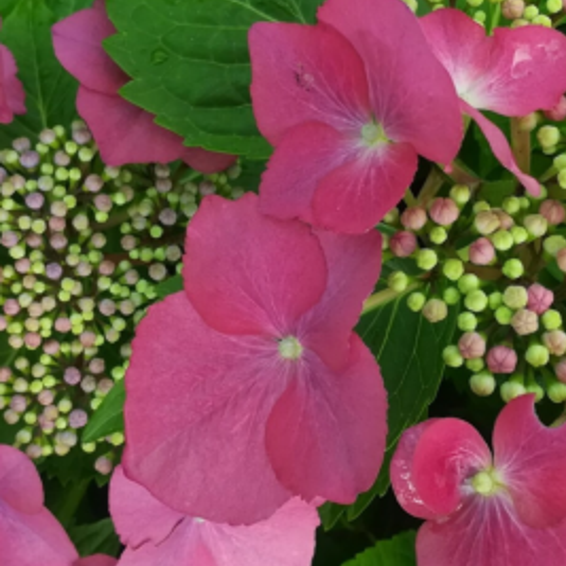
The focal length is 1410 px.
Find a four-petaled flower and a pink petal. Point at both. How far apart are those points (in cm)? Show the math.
Four-petaled flower: at (501, 531), depth ≈ 20.1 cm
Pink petal: at (202, 416), depth ≈ 20.6 cm
Gap across the image ≈ 4.6 cm
Depth gap = 20.6 − 20.1 = 0.5 cm
Distance = √(gap across the image² + depth gap²) = √(4.6² + 0.5²) = 4.6 cm
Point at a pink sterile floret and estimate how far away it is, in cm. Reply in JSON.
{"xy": [259, 369], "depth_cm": 21.0}
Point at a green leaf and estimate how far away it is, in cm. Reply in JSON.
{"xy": [206, 22], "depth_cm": 26.2}
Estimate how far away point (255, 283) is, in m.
0.20
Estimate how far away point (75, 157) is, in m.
0.28
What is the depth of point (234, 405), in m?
0.21
